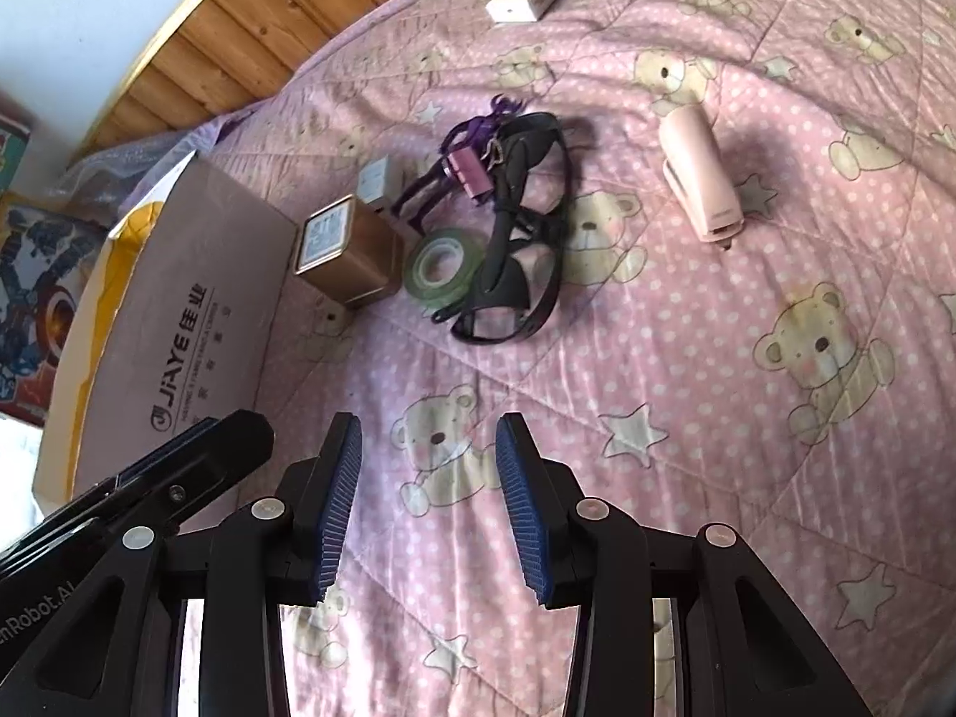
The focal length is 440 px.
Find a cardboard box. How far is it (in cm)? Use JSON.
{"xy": [166, 341], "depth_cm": 25.7}
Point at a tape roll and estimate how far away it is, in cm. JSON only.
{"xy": [441, 267], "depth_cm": 26.4}
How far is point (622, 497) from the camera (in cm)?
15.2
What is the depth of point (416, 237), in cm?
28.8
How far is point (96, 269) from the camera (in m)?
0.40
